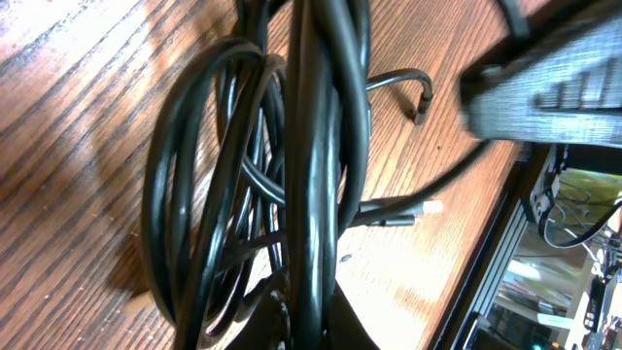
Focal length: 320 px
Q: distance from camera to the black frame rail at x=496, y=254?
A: About 324 mm.
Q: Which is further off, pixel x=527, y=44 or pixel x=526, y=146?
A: Pixel x=526, y=146.
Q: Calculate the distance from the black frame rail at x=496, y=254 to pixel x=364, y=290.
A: About 183 mm.
